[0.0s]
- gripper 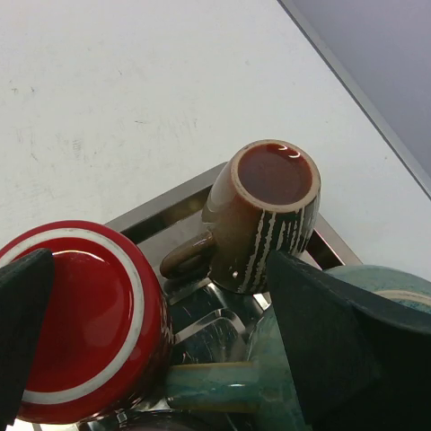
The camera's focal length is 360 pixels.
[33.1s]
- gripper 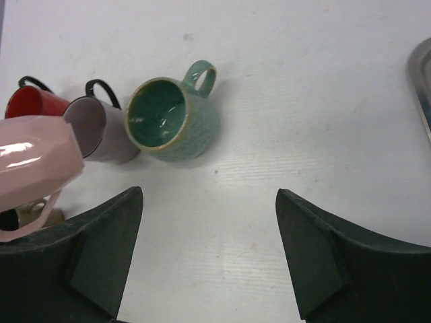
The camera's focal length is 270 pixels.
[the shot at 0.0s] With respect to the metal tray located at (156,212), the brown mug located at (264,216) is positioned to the right in the frame.
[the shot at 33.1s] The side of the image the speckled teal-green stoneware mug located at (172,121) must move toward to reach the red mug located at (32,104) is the left.
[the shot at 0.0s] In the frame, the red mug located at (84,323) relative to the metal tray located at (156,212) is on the left.
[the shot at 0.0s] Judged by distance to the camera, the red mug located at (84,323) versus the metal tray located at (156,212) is closer.
